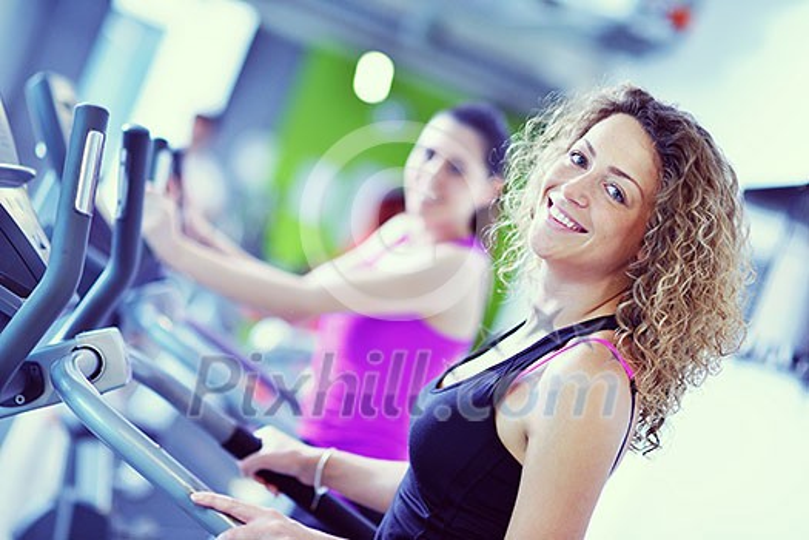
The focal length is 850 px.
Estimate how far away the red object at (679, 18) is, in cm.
418.4
